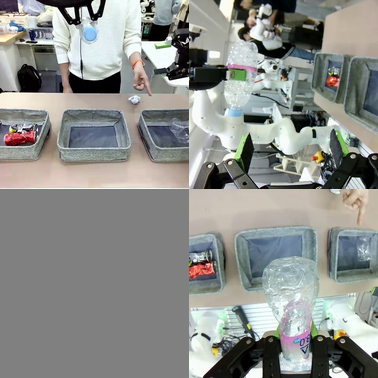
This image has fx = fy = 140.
larger camera distance the spot at pixel (343,256) or the spot at pixel (251,346): The spot at pixel (343,256)
the spot at pixel (326,270) camera distance: 619 millimetres
spatial distance the spot at pixel (343,256) to the spot at pixel (326,270): 103 millimetres
the spot at pixel (290,332) range from camera: 99 millimetres
the spot at pixel (287,318) range from camera: 98 millimetres
viewer distance to the spot at pixel (273,290): 99 millimetres
depth to the spot at pixel (274,278): 102 millimetres
3D dist the spot at pixel (287,318) to the spot at pixel (274,278): 30 millimetres
